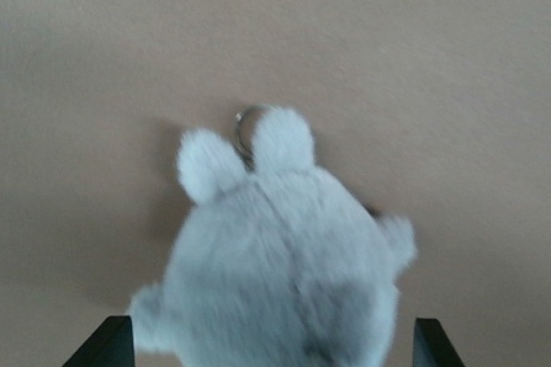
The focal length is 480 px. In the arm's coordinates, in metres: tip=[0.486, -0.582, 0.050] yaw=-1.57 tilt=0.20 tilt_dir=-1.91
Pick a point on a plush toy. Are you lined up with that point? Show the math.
Plush toy: at (273, 302)
Where the gripper would land: (273, 345)
Offset right in the picture ≈ 0.000 m
Offset up in the picture ≈ 0.018 m
Picture right, in the arm's axes = (cos(yaw), sin(yaw)) = (cos(-1.57), sin(-1.57)) = (0.001, -1.000)
Picture up, in the arm's axes = (-sin(yaw), cos(yaw)) = (1.000, 0.001)
Move = offset right × picture right + offset up × picture up = 0.000 × (0.001, -1.000) + 0.018 × (1.000, 0.001) = (0.018, 0.000) m
Goal = tip + move = (0.486, -0.582) + (0.018, 0.000) = (0.504, -0.582) m
Distance to move = √(0.018² + 0.000²) = 0.018 m
Lined up (within 0.02 m)? 0.018 < 0.02, so yes
